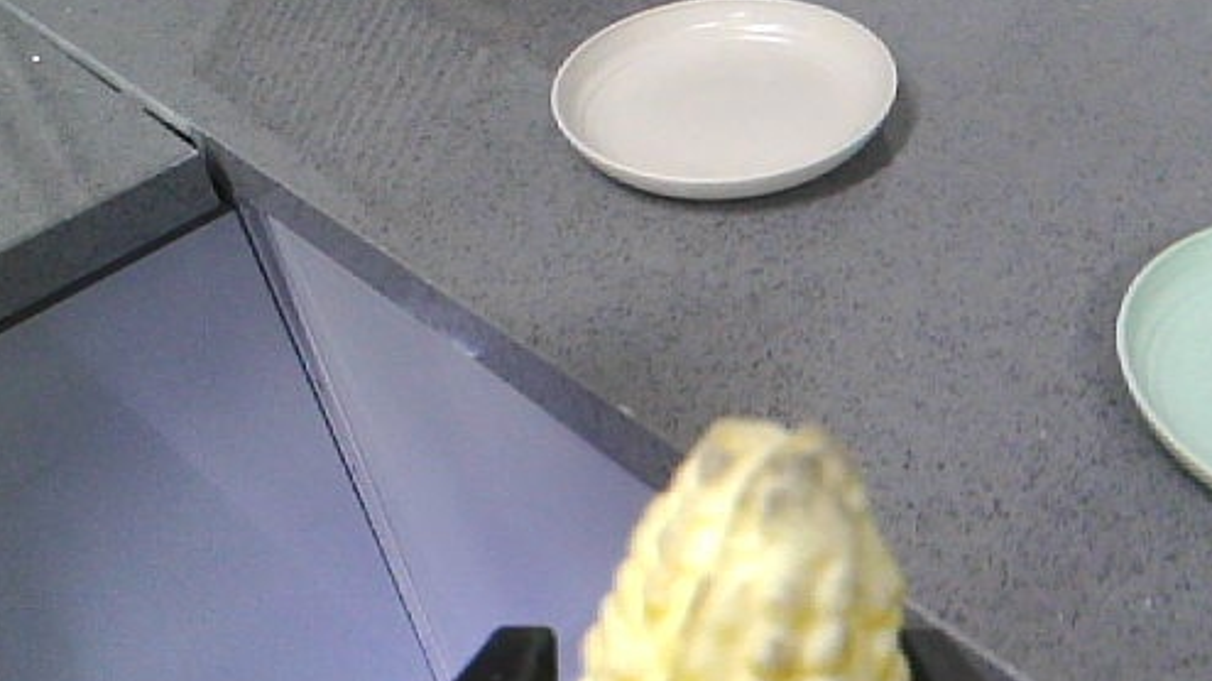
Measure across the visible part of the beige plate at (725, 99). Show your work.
True span ≈ 19.6 cm
Edge pixels: (549, 99), (897, 99)
Span in pixels = 897 − 549 = 348 px
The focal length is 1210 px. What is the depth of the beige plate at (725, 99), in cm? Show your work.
Depth = focal length × true span / span in pixels = 1210 × 19.6 / 348 = 68.1 cm
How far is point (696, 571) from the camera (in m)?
0.087
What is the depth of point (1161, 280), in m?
0.549
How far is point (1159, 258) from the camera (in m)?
0.548
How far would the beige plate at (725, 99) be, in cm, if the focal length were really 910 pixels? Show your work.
Depth = focal length × true span / span in pixels = 910 × 19.6 / 348 = 51.3 cm
